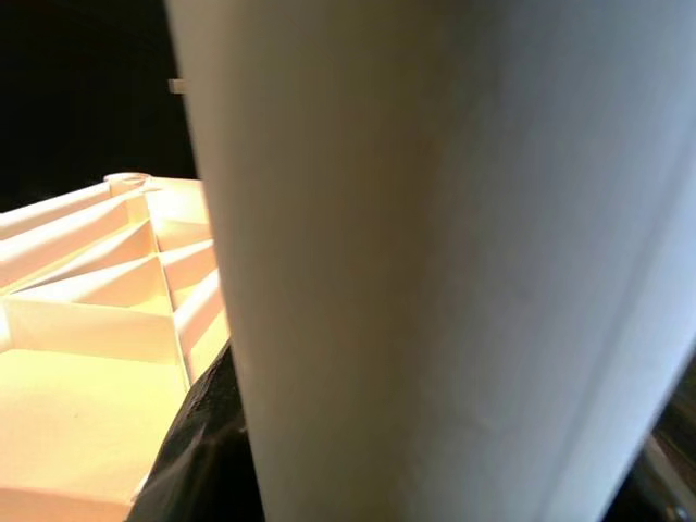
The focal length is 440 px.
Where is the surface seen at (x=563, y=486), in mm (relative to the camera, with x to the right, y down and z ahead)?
(31, 33, 61)

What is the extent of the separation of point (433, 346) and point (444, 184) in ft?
0.062

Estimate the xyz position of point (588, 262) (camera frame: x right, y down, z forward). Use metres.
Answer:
(0.026, 0.001, 0.047)

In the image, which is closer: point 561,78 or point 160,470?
point 561,78

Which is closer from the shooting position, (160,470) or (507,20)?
(507,20)

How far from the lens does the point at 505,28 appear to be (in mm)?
39

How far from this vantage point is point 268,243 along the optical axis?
0.174ft

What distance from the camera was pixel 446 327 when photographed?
0.163 feet

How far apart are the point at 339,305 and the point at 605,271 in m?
0.030

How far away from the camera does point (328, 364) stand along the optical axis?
2.18 inches

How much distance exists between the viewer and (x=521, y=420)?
0.055 metres

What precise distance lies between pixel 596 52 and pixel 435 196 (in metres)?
0.019

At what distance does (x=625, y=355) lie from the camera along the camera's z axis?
5.3 cm

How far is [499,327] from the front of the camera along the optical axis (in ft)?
0.162

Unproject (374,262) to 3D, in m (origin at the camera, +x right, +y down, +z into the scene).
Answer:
(0.003, 0.001, 0.049)

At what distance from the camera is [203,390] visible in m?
0.070

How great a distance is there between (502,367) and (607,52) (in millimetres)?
34

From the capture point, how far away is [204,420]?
6.5cm

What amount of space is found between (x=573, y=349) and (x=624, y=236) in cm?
1.4
